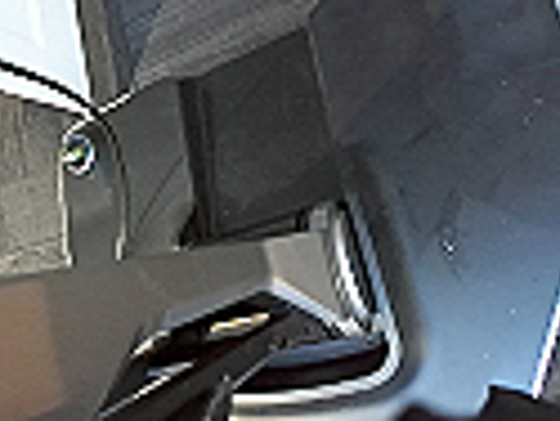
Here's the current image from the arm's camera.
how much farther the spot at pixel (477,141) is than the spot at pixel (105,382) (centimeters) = 25
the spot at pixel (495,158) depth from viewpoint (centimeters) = 36
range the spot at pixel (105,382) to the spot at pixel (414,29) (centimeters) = 43
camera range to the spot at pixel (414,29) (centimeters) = 41
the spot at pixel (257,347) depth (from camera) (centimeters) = 23
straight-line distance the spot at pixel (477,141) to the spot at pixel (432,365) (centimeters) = 22
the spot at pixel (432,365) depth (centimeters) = 36
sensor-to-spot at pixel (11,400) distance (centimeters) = 10
